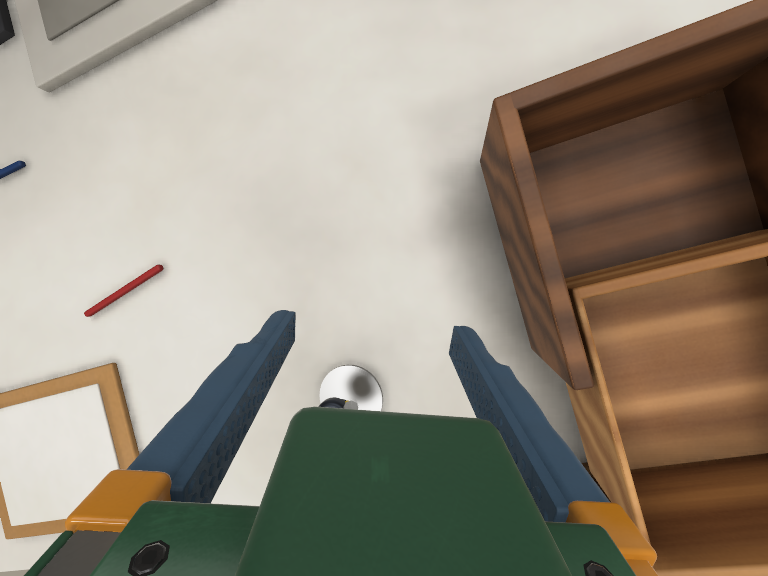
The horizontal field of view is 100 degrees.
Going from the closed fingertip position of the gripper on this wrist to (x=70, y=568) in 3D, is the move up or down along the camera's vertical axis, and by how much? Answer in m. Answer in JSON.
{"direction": "down", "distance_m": 0.021}

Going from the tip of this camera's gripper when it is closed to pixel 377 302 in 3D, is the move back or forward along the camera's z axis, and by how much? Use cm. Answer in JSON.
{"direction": "forward", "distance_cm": 15.7}

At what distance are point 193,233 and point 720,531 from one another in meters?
0.50

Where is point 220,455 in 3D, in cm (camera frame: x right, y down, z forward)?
(-4.3, 4.4, 8.5)

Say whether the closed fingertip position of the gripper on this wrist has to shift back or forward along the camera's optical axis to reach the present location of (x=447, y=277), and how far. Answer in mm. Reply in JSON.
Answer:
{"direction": "forward", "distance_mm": 141}

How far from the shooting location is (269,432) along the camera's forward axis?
357 mm

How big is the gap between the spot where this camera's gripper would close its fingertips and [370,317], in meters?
0.16

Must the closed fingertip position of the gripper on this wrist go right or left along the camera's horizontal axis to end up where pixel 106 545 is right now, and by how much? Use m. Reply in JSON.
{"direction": "left", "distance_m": 0.042}

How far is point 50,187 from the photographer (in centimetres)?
41.1

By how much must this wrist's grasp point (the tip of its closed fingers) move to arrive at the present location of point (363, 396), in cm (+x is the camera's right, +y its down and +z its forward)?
(-1.6, 8.8, 16.0)

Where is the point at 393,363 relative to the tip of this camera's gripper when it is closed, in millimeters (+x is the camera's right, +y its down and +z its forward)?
(15, 53, 156)

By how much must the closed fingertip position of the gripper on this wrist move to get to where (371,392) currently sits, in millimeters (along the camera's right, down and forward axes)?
(-8, 83, 158)

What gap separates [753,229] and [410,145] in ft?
0.92

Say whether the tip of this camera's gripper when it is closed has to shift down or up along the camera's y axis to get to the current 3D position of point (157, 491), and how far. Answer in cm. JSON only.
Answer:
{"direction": "down", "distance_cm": 1.7}

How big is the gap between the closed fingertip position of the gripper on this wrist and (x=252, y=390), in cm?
7.4

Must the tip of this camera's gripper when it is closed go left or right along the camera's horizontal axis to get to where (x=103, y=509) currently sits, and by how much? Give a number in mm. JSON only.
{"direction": "left", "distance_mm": 46}

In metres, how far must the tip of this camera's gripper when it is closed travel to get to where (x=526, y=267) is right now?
0.12

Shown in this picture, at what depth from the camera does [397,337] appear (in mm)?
321

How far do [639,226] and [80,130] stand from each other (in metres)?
0.62

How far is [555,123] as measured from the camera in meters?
0.23
